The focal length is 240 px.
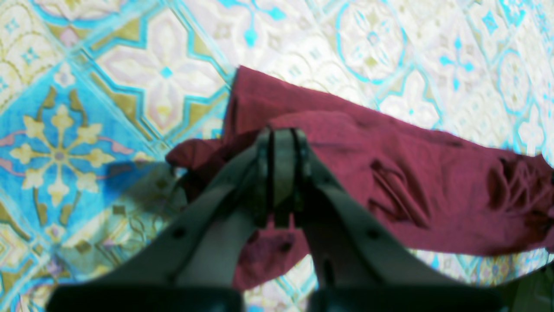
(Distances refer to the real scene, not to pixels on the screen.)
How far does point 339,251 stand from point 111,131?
176 millimetres

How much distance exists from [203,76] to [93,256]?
6.14 inches

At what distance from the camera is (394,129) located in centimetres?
22.9

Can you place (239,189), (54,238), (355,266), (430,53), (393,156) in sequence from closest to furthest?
(355,266), (239,189), (54,238), (393,156), (430,53)

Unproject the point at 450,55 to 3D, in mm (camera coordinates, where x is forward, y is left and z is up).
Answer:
(274, -199, 121)

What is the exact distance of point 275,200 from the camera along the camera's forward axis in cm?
9.3

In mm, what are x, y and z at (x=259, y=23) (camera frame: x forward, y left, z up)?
(198, 18, 114)

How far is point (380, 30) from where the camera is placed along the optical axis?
23.9 centimetres

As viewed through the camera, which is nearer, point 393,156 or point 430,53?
point 393,156

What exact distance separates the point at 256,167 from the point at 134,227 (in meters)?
0.139

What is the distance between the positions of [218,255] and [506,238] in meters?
0.396

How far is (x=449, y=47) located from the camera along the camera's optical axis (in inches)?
10.75

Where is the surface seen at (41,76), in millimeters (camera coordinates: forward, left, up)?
(153, 159, 54)

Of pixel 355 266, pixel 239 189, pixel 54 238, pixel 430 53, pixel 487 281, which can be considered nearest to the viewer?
pixel 355 266

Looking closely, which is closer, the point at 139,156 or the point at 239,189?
the point at 239,189

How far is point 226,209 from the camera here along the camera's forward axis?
0.261 ft

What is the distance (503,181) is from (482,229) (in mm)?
62

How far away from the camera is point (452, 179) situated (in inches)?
9.79

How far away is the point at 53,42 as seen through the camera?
154 millimetres

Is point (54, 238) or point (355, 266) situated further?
point (54, 238)

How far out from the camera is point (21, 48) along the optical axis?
14.9 cm

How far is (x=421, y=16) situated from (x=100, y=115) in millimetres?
322

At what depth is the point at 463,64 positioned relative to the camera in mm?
282
